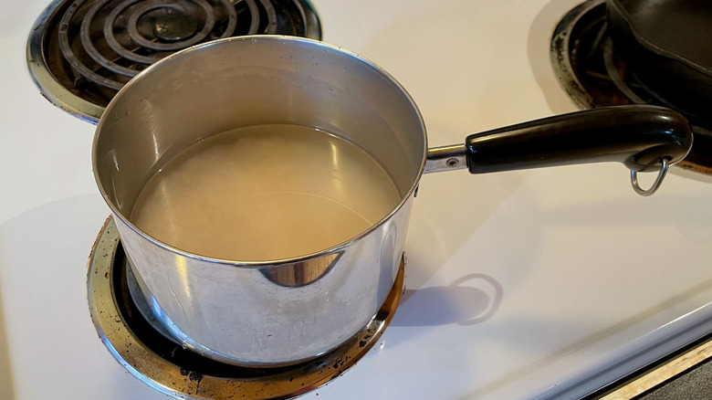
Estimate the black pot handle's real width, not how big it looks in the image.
24 mm
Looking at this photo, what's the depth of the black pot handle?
421 mm
